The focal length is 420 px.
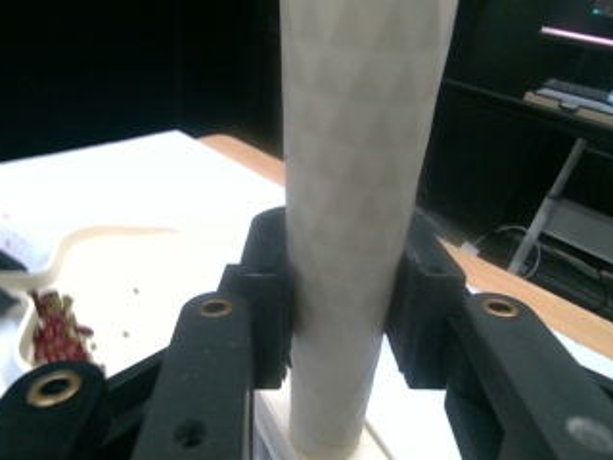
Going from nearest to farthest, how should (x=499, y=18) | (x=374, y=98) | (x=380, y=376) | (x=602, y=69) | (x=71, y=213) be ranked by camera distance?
(x=374, y=98) → (x=380, y=376) → (x=71, y=213) → (x=602, y=69) → (x=499, y=18)

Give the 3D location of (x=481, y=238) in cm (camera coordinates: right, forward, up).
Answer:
(72.5, 173.1, -3.6)

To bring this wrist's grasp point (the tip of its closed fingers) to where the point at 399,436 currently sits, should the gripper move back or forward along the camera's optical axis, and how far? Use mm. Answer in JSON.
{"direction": "forward", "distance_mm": 157}

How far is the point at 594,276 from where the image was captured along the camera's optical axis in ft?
5.770

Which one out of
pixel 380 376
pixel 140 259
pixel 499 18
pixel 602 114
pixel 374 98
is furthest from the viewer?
pixel 499 18

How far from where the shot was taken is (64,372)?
0.060m

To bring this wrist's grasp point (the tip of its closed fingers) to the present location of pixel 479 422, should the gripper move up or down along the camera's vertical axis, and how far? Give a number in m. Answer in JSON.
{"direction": "down", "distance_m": 0.024}

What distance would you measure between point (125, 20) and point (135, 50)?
8.5 cm

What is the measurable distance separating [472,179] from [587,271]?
2.033 ft

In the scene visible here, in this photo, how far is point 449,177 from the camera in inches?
72.62

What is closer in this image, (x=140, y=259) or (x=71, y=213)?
(x=140, y=259)

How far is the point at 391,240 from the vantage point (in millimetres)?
78

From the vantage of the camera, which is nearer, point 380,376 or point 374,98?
point 374,98

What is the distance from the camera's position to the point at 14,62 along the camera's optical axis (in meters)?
0.984

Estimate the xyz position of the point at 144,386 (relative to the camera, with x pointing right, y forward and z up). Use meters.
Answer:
(-0.027, 0.069, -0.026)

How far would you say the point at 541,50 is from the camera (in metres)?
1.566

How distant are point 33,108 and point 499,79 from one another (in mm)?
1655

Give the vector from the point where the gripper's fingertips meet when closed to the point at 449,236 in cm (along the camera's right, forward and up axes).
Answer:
(62.2, 173.0, -2.1)

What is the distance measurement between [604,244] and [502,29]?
0.899 m

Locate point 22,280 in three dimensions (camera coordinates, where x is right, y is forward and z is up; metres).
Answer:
(-0.218, 0.312, -0.039)

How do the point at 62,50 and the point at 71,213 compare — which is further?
the point at 62,50

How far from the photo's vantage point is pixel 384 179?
6.8cm

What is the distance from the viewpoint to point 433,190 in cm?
192.8

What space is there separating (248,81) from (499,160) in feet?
3.294

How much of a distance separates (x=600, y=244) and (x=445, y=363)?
5.515ft

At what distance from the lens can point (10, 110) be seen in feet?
3.341

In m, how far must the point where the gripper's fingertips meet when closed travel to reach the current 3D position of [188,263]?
0.295
